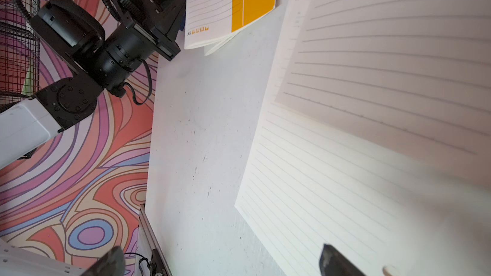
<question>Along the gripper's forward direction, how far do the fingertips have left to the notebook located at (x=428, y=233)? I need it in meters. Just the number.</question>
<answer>0.016</answer>
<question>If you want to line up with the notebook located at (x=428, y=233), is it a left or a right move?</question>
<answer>right</answer>
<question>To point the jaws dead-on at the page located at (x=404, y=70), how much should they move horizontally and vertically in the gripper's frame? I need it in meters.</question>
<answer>right 0.106 / up 0.070</answer>
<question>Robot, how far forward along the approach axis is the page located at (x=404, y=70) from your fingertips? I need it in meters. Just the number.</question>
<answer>0.063</answer>
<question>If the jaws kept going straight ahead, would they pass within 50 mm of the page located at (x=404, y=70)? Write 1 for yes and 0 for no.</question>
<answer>0</answer>
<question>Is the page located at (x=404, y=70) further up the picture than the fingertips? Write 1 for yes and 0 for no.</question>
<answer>1</answer>
